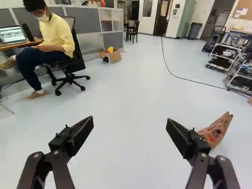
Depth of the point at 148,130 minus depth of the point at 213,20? around -3.88 m
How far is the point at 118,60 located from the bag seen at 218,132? around 2.57 m
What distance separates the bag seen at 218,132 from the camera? around 0.80 m
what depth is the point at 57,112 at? around 1.25 m
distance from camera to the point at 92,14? around 2.17 m
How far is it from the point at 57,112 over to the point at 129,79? around 1.34 m
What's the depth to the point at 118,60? around 2.67 m
